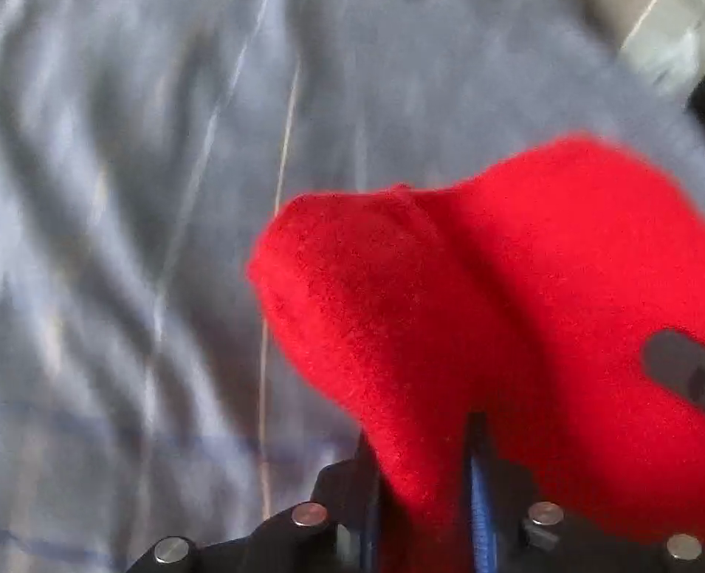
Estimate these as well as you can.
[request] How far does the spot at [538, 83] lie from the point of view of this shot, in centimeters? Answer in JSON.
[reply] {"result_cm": 46}
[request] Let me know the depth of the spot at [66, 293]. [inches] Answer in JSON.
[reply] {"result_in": 7}
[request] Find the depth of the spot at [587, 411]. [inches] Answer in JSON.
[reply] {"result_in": 5}
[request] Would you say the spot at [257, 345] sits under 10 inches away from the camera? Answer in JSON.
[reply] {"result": true}
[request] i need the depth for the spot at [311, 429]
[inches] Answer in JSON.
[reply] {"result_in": 7}
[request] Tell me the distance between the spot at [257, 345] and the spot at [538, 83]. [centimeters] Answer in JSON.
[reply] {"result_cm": 45}
